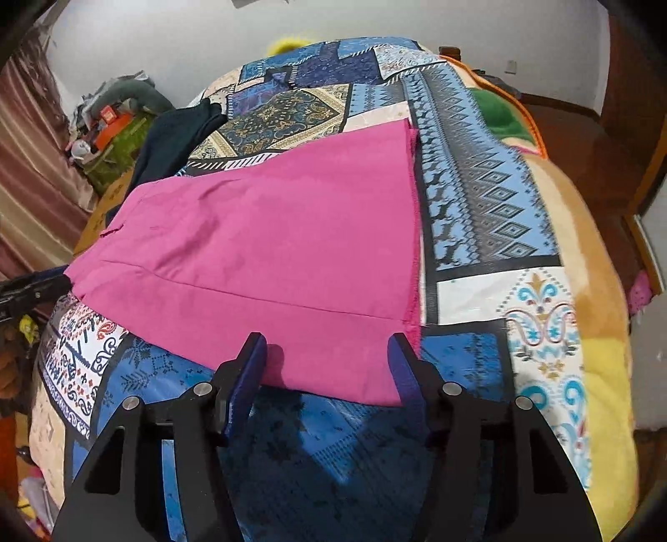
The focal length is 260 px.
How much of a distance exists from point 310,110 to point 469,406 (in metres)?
0.40

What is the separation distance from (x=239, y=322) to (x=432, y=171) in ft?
0.56

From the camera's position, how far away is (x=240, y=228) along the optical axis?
187 mm

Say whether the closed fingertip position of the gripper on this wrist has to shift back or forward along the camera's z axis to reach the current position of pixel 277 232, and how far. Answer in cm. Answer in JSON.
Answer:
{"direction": "forward", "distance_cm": 4.8}

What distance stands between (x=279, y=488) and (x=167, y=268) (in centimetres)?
15.6

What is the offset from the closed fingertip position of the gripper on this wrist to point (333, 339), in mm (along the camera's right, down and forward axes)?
(3, -5, -3)

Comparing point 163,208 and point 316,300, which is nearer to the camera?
point 316,300

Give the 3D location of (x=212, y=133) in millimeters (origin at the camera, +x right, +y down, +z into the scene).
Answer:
(-193, -243, 359)

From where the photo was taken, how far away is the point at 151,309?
13.6 centimetres

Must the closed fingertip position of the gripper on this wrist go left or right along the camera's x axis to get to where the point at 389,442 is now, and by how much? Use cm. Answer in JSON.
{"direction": "right", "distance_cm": 2.6}

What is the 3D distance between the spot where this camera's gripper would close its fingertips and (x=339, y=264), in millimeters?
50

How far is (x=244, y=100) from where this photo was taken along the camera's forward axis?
20.58 inches

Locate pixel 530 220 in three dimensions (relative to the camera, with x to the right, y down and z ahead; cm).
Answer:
(12.5, -3.4, 11.9)

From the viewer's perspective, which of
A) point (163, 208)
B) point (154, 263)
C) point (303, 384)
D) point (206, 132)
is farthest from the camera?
point (206, 132)

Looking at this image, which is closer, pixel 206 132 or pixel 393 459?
pixel 393 459

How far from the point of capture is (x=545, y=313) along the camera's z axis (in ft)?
0.32

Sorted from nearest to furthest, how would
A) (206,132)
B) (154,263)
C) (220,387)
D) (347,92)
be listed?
1. (220,387)
2. (154,263)
3. (347,92)
4. (206,132)

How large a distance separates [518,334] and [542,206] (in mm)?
87

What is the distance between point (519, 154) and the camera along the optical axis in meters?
0.14

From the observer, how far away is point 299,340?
0.13 m

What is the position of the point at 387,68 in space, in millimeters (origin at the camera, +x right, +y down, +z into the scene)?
(112, -380, 348)

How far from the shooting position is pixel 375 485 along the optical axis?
0.08 metres

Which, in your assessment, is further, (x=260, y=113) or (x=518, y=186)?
(x=260, y=113)

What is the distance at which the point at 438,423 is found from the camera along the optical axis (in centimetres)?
6.1

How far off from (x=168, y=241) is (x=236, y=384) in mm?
154

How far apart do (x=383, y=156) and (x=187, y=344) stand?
20.3 cm

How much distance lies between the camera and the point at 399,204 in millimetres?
170
